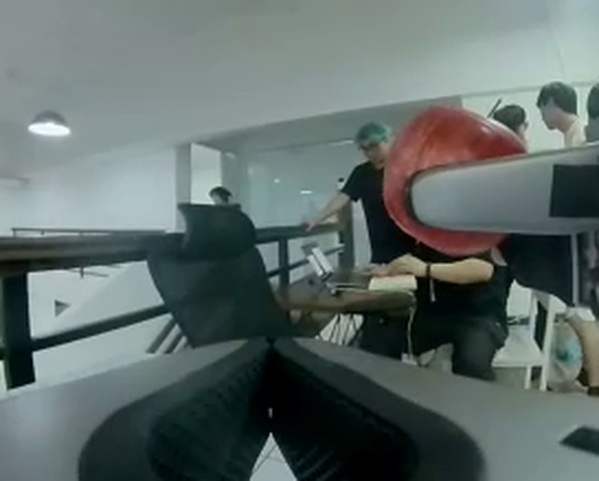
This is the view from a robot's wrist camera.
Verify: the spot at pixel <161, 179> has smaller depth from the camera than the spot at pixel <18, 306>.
No
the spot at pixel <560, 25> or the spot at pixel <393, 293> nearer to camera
The spot at pixel <393, 293>
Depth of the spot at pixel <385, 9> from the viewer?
2.8m
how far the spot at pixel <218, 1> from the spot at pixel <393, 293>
3.5m
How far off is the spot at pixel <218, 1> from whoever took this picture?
3.0m
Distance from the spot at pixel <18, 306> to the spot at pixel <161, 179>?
4.0m
